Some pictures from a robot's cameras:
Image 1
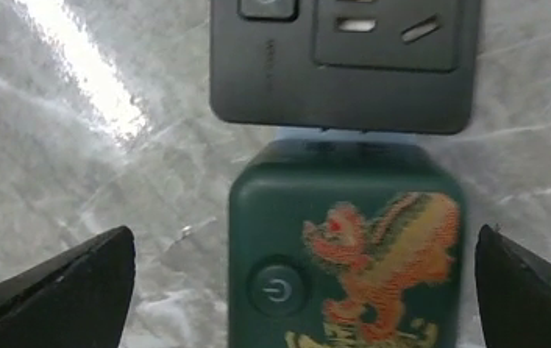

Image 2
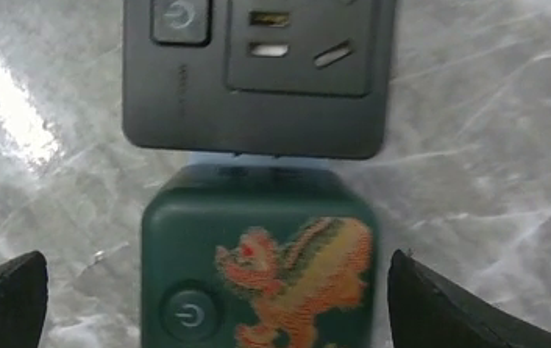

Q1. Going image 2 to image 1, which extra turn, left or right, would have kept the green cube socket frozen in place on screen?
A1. Right.

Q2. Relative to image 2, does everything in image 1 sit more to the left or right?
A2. Right.

